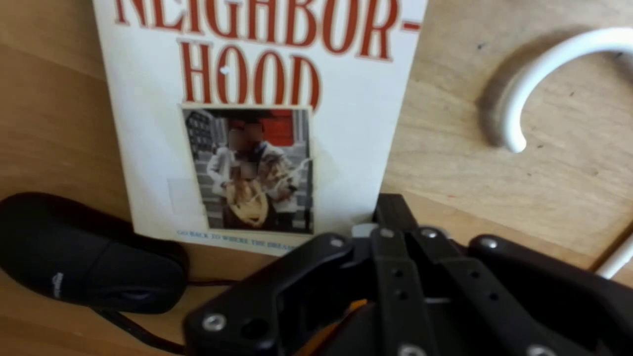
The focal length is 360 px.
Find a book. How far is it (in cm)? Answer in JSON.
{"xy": [258, 83], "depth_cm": 12.8}
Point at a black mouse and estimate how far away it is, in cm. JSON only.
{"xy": [75, 255], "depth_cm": 18.0}
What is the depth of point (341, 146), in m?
0.139
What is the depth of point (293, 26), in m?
0.118
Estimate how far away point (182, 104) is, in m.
0.135
